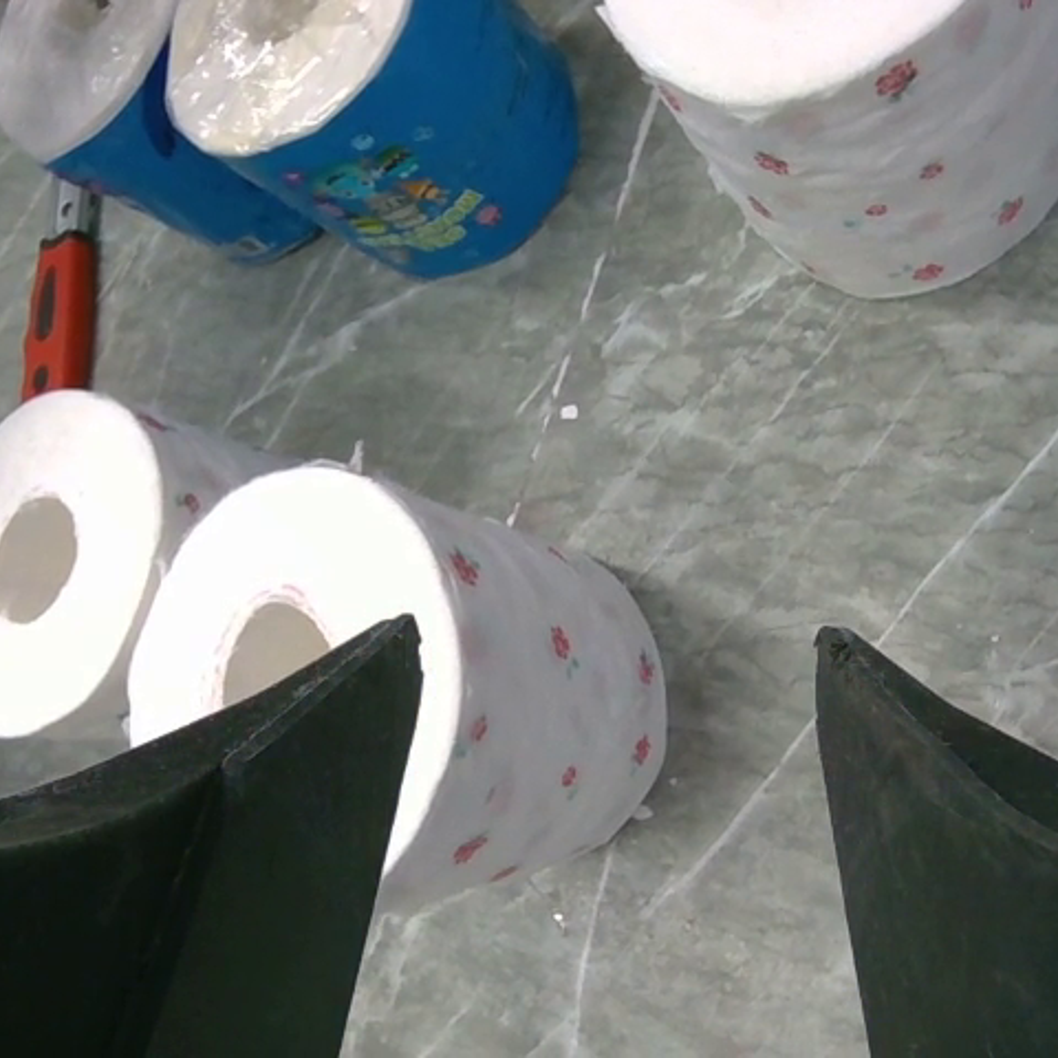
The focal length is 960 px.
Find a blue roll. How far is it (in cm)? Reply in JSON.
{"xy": [386, 109], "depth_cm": 29.6}
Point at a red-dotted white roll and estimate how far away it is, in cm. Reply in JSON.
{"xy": [322, 552], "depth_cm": 23.6}
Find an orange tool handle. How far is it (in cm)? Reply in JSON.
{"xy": [62, 314], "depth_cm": 47.6}
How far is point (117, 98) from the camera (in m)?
0.34
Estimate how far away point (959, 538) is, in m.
0.28
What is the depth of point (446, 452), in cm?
37.2
